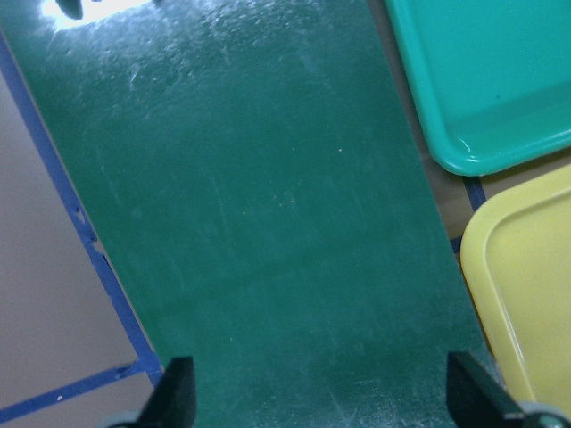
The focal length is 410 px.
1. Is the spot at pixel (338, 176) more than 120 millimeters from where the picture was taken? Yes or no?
yes
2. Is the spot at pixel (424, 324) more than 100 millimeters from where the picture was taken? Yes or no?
yes
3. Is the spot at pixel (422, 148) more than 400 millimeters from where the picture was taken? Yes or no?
no
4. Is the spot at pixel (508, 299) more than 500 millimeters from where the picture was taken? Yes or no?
no
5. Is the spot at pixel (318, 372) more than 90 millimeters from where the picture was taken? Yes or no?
yes
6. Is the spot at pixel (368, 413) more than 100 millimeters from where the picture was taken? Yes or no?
yes
